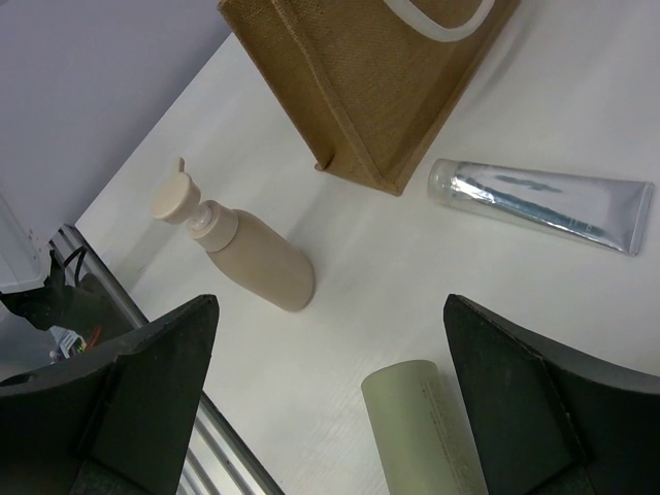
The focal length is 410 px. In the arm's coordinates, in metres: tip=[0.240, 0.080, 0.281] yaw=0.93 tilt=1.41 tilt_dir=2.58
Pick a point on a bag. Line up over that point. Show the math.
Bag: at (367, 88)
Spot straight below the gripper: (448, 401)
Offset right in the image ≈ -0.023 m
Offset up in the image ≈ 0.288 m
Image right, in the arm's axes = (cos(yaw), sin(yaw)) = (cos(0.93), sin(0.93)) = (0.598, 0.802)
Image up, in the arm's axes = (-sin(yaw), cos(yaw)) = (-0.802, 0.598)
Move = offset right × image right + offset up × image up = -0.023 × (0.598, 0.802) + 0.288 × (-0.802, 0.598) = (-0.245, 0.154) m
New position = tip + move = (0.240, 0.080) + (-0.245, 0.154) = (-0.005, 0.234) m
Distance to move = √((-0.245)² + 0.154²) = 0.289 m
Lined up to begin with (within 0.02 m)? 0.289 ≥ 0.02, so no
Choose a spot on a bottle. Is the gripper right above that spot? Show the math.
Bottle: at (249, 252)
Spot straight below the gripper: (448, 401)
Offset right in the image ≈ -0.160 m
Offset up in the image ≈ 0.140 m
Image right, in the arm's axes = (cos(yaw), sin(yaw)) = (cos(0.93), sin(0.93)) = (0.598, 0.802)
Image up, in the arm's axes = (-sin(yaw), cos(yaw)) = (-0.802, 0.598)
Move = offset right × image right + offset up × image up = -0.160 × (0.598, 0.802) + 0.140 × (-0.802, 0.598) = (-0.208, -0.045) m
New position = tip + move = (0.240, 0.080) + (-0.208, -0.045) = (0.032, 0.035) m
Distance to move = √((-0.208)² + (-0.045)²) = 0.213 m
Lined up (within 0.02 m)? 0.213 ≥ 0.02, so no
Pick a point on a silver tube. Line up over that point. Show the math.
Silver tube: at (603, 211)
Spot straight below the gripper: (448, 401)
Offset right in the image ≈ 0.159 m
Offset up in the image ≈ 0.158 m
Image right, in the arm's axes = (cos(yaw), sin(yaw)) = (cos(0.93), sin(0.93)) = (0.598, 0.802)
Image up, in the arm's axes = (-sin(yaw), cos(yaw)) = (-0.802, 0.598)
Move = offset right × image right + offset up × image up = 0.159 × (0.598, 0.802) + 0.158 × (-0.802, 0.598) = (-0.032, 0.222) m
New position = tip + move = (0.240, 0.080) + (-0.032, 0.222) = (0.208, 0.302) m
Distance to move = √((-0.032)² + 0.222²) = 0.224 m
Lined up to begin with (within 0.02 m)? 0.224 ≥ 0.02, so no
